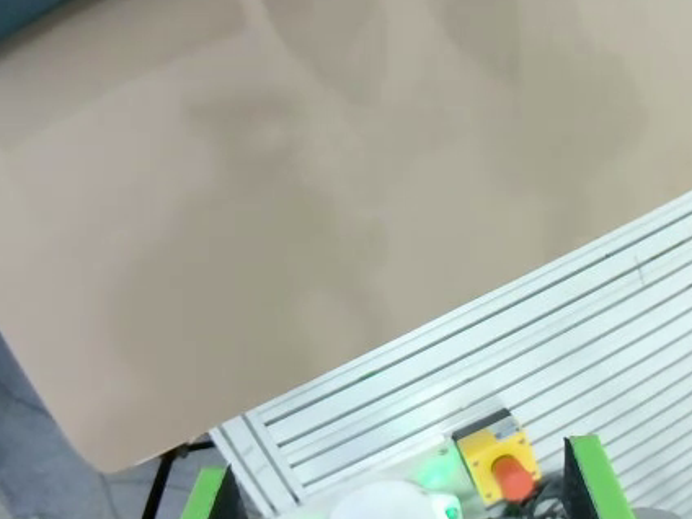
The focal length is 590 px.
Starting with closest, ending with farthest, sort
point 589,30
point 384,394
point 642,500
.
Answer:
point 589,30 → point 384,394 → point 642,500

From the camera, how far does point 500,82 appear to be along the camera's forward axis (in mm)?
445

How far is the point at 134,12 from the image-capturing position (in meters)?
0.404

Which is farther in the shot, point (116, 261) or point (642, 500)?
point (642, 500)

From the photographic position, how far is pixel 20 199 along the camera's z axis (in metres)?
0.421

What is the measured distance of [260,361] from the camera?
1.540 ft

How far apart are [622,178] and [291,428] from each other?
43.0 cm

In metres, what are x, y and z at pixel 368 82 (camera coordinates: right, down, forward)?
(0.015, -0.134, 0.435)

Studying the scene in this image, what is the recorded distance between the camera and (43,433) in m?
1.389

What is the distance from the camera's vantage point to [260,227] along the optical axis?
1.471 ft

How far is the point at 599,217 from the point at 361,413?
334mm

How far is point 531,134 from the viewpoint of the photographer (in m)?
0.456

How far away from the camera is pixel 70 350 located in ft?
1.474

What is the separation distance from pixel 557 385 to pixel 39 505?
147.2 centimetres

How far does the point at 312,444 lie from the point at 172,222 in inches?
12.78

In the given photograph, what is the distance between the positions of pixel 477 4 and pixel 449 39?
0.039 metres

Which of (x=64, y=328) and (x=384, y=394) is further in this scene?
(x=384, y=394)

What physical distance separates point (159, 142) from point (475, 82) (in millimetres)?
247

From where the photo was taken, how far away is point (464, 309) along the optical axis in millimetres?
631

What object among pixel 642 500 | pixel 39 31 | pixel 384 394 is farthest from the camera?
pixel 642 500

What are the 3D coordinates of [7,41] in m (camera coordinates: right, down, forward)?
(-0.270, -0.175, 0.394)

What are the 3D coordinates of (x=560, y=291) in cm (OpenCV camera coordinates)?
(24.3, 3.4, 63.9)

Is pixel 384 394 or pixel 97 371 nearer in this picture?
pixel 97 371
